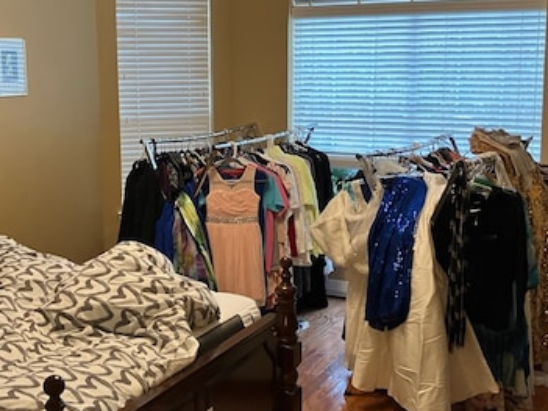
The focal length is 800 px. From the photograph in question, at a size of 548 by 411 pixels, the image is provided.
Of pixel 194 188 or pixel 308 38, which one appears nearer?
pixel 194 188

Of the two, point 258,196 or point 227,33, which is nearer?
point 258,196

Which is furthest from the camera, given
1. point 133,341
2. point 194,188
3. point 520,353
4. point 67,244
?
point 67,244

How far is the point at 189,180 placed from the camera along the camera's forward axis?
13.9 ft

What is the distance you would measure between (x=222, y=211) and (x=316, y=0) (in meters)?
1.87

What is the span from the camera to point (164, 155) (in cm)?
424

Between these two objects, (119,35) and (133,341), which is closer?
(133,341)

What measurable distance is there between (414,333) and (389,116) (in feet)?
7.16

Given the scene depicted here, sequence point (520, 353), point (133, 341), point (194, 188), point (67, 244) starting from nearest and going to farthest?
point (133, 341) → point (520, 353) → point (194, 188) → point (67, 244)

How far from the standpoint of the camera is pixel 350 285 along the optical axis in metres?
3.71

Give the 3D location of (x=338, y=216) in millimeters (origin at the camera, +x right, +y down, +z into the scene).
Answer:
(287, 49, 3662)

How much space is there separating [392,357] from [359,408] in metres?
0.32

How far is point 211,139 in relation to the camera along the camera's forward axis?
5247 mm

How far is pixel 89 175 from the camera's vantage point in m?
5.13

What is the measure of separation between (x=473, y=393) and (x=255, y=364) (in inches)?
43.8

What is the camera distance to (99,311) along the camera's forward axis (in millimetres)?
2565

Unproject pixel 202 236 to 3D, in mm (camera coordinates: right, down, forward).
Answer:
(-382, 165, 4227)

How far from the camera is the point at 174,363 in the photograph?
2.40 meters

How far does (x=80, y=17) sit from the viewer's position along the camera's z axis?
4932 millimetres

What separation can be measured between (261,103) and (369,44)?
0.83m

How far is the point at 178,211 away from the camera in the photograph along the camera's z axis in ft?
13.7

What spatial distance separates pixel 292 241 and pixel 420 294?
45.9 inches

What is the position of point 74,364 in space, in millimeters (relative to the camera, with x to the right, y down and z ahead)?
(-585, 466, 2310)
